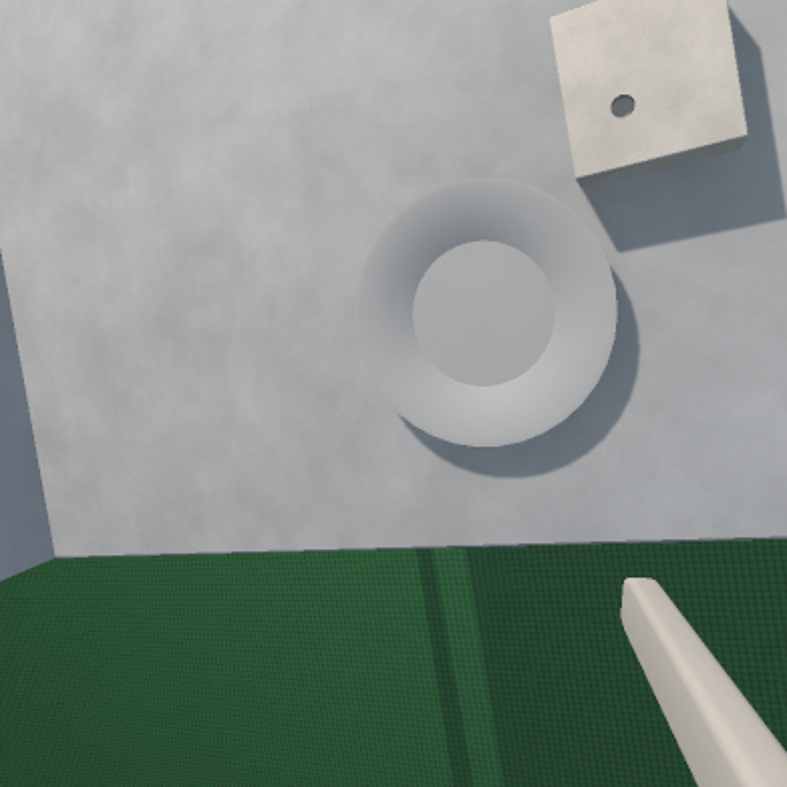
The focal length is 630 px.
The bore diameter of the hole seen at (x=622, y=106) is 0.011 m.
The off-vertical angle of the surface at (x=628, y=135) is 90 deg.
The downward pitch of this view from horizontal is 66 deg.
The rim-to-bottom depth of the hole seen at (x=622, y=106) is 0.006 m.
